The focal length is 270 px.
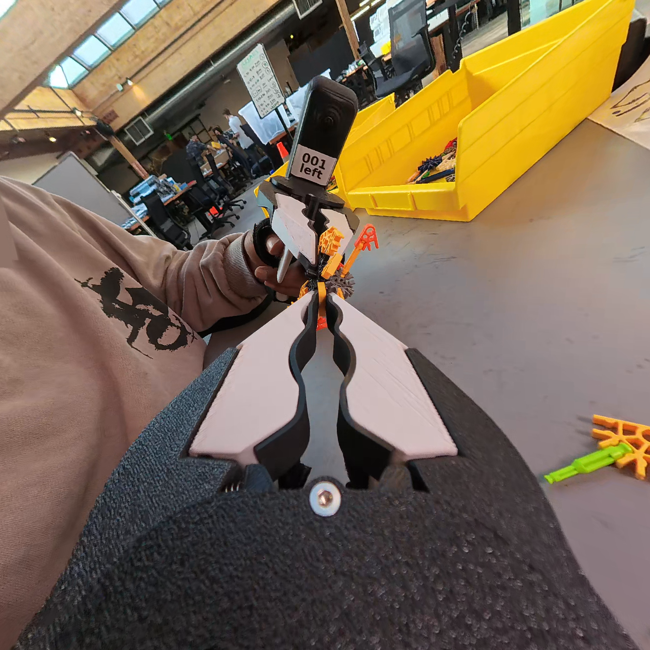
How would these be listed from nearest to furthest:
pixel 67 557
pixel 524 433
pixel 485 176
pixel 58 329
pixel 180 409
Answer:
1. pixel 180 409
2. pixel 524 433
3. pixel 67 557
4. pixel 58 329
5. pixel 485 176

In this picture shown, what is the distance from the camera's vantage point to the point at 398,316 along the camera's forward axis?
258 mm

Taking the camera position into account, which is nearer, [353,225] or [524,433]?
[524,433]

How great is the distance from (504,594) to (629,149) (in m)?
0.41

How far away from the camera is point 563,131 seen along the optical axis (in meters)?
0.32

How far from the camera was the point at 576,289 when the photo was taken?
0.627 ft

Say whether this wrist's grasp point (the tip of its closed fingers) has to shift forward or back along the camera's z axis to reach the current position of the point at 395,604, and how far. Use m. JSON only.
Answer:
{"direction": "back", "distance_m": 0.113}

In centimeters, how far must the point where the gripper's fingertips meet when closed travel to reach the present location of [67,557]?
25.7

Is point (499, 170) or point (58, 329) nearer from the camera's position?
point (58, 329)

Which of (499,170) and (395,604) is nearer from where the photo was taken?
(395,604)

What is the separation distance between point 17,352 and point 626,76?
0.71 m

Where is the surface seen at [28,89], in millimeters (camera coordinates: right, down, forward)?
(-4176, -3312, 3842)

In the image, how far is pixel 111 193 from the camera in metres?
2.46

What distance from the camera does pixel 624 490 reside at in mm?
118

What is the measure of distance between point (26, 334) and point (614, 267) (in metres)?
0.46

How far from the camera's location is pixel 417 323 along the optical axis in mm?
241

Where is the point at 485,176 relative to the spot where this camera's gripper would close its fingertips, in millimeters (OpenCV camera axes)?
(167, -140, 130)

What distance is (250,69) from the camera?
183.0 cm

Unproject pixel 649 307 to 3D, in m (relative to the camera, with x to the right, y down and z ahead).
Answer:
(0.192, -0.011, 0.162)

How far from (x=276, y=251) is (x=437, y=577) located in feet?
0.73

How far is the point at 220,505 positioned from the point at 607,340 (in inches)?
8.53

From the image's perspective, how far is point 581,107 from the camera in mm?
318

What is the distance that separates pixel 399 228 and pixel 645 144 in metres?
0.23

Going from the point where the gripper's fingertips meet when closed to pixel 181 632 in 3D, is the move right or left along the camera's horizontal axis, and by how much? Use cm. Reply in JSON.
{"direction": "left", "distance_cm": 2.0}

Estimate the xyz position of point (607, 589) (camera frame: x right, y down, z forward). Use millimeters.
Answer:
(107, 100, 103)

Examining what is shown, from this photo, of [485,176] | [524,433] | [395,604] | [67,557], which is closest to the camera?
[395,604]

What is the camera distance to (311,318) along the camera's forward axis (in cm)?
11.7
